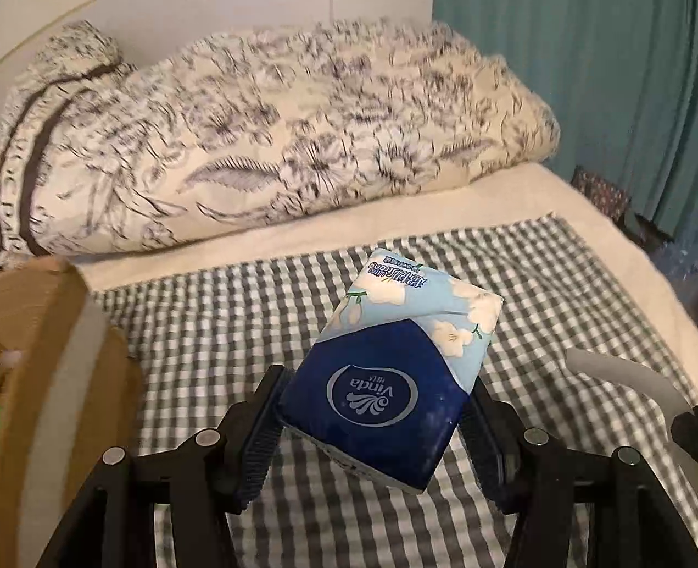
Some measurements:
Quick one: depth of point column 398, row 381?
9.3 cm
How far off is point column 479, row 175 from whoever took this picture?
50.2 cm
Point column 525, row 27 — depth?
88.9 cm
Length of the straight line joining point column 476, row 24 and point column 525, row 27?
21.8 cm
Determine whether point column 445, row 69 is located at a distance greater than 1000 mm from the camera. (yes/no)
no
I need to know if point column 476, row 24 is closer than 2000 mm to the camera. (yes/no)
yes
